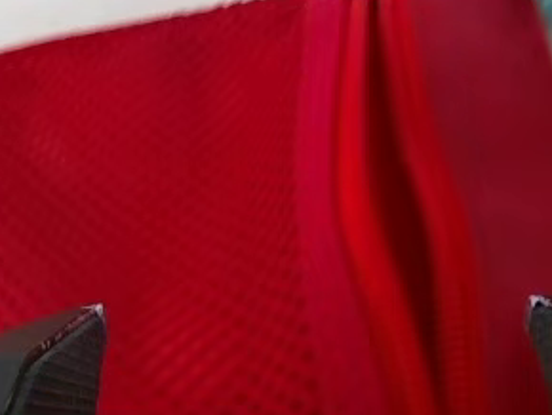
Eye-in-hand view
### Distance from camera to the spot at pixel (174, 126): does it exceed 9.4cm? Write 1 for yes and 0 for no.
1

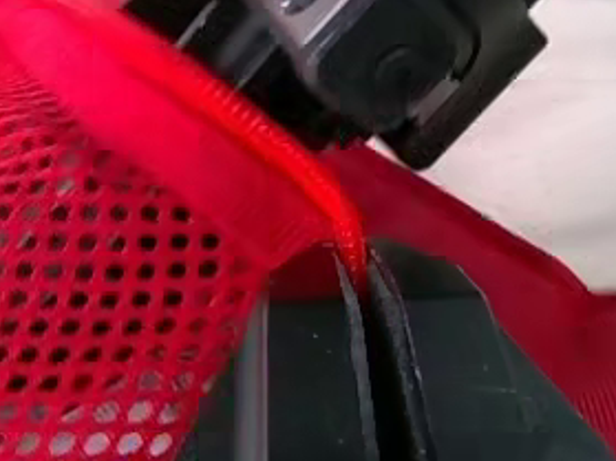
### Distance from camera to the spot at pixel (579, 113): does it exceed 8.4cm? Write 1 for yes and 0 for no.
1

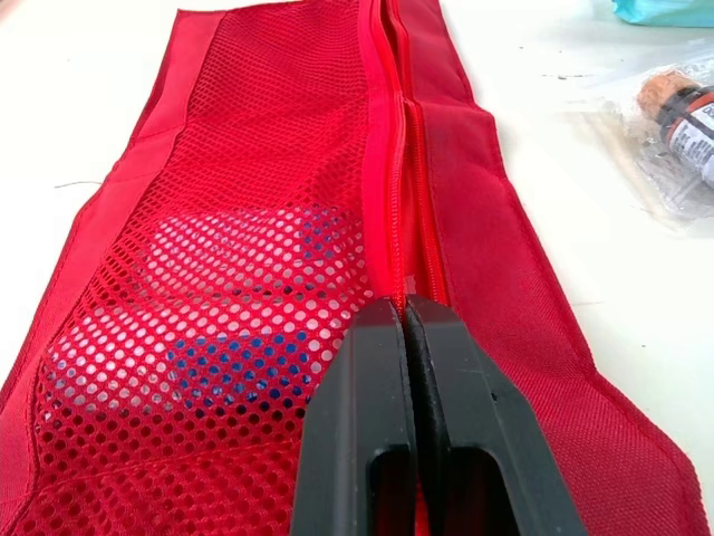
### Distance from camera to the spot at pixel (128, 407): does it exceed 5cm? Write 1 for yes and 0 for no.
1

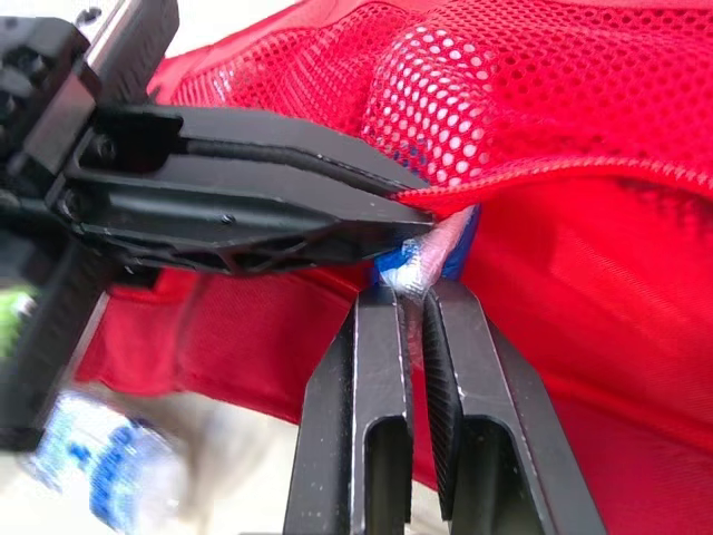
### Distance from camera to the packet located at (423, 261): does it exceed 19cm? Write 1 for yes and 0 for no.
0

